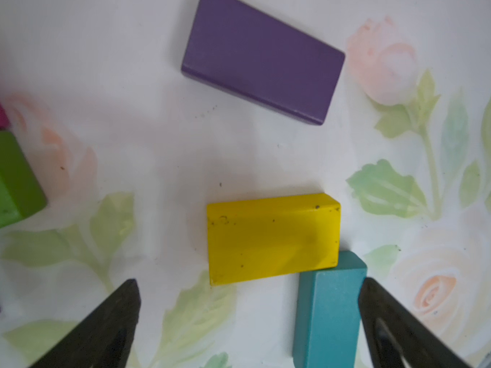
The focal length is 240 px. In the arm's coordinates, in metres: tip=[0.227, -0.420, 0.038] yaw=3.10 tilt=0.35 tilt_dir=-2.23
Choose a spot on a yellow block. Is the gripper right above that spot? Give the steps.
Yellow block: at (274, 239)
Going straight down, the gripper lands at: (246, 271)
Error right in the picture: about 0.012 m
Error up in the picture: about 0.014 m
Picture right, in the arm's axes = (cos(yaw), sin(yaw)) = (cos(3.10), sin(3.10)) = (-0.999, 0.042)
Picture up, in the arm's axes = (-sin(yaw), cos(yaw)) = (-0.042, -0.999)
Move = error right * picture right + error up * picture up = 0.012 * (-0.999, 0.042) + 0.014 * (-0.042, -0.999) = (-0.013, -0.013) m
New position = tip + move = (0.227, -0.420) + (-0.013, -0.013) = (0.214, -0.433) m
Length of the move = sqrt((-0.013)^2 + (-0.013)^2) = 0.018 m
Lined up (within 0.02 m)? 0.018 < 0.02, so yes
